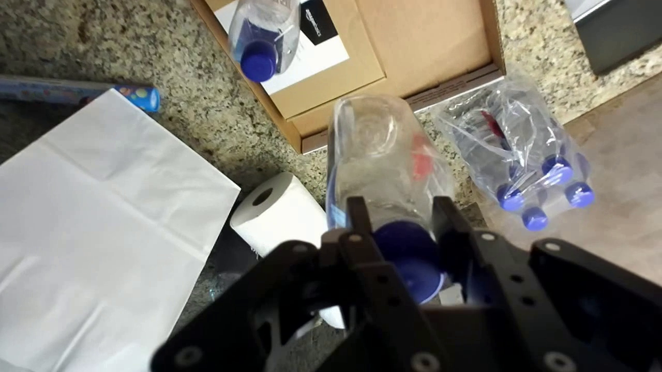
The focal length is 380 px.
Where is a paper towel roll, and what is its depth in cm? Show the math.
Location: (279, 216)
Opposite edges: (253, 249), (311, 195)
Span in the image = sqrt((311 - 253)**2 + (249 - 195)**2) = 79 px
Physical span ~ 13.0 cm
Distance from the camera = focal length * physical span / span in the image = 380 * 13.0 / 79 = 62.5 cm
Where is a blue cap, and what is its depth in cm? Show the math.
Location: (258, 56)
Opposite edges: (255, 82), (261, 41)
Span in the image = sqrt((261 - 255)**2 + (82 - 41)**2) = 41 px
Physical span ~ 3.5 cm
Distance from the camera = focal length * physical span / span in the image = 380 * 3.5 / 41 = 32.4 cm
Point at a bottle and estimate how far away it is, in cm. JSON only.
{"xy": [387, 164], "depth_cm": 18.9}
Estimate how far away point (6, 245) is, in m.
0.337
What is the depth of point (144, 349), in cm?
38.5
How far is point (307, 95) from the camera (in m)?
0.550
